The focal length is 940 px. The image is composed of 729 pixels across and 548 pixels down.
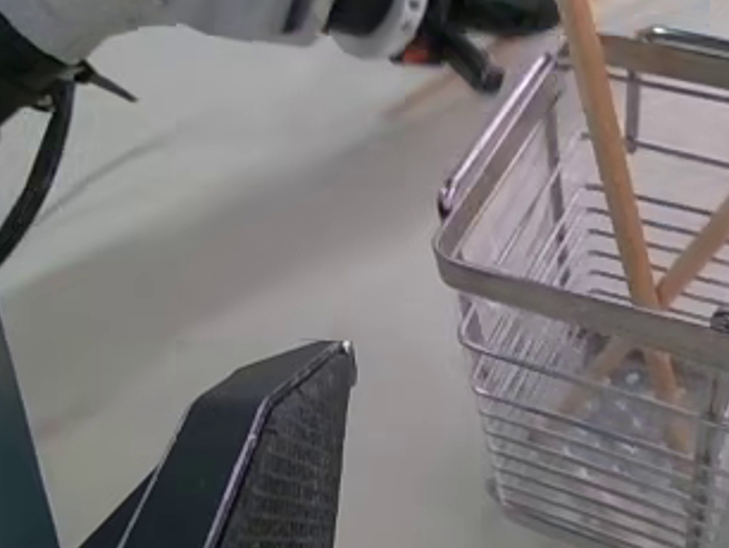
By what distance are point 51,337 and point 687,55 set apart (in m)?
0.288

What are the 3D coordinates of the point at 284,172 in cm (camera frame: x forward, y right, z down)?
(44.5, -3.6, -4.6)

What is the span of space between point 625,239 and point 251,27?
0.176 m

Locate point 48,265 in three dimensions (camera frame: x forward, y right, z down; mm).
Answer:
(436, -139, -3)

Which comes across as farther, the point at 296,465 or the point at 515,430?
the point at 515,430

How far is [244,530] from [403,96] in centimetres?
41.2

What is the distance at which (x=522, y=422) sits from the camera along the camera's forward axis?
252mm

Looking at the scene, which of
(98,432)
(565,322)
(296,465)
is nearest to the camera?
(296,465)

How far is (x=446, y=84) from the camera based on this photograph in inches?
18.33

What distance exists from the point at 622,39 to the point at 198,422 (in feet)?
0.619

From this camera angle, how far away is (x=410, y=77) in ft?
1.554

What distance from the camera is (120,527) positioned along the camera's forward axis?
2.67 inches

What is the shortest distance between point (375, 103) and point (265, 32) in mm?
110

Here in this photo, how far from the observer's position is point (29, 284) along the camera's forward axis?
431mm

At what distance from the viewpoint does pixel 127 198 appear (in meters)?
0.456

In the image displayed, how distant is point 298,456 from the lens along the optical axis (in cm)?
8.2

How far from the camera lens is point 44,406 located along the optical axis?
0.382 meters

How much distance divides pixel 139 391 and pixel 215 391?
305 millimetres

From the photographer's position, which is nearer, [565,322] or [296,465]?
[296,465]

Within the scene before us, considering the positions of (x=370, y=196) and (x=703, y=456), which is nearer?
(x=703, y=456)

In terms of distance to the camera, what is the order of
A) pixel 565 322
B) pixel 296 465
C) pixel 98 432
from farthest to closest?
pixel 98 432 > pixel 565 322 > pixel 296 465

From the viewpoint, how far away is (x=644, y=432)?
222 millimetres

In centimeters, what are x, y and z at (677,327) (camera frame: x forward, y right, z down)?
(17.8, 6.1, 1.1)
